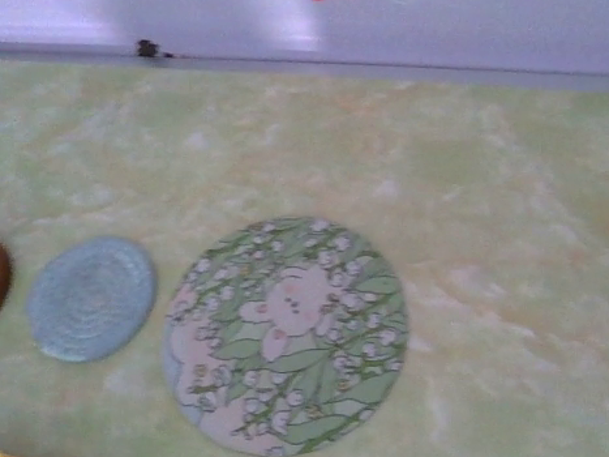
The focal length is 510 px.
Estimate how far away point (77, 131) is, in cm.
48.5
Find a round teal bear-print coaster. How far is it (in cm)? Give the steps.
Location: (287, 328)
Opposite edges: (166, 337), (407, 337)
Apparent size = 407 - 166 = 241 px
Real size ≈ 17.7 cm
Distance from the camera = focal length · real size / apparent size = 510 · 17.7 / 241 = 37.5 cm
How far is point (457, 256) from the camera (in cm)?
36.8
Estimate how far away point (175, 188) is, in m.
0.436
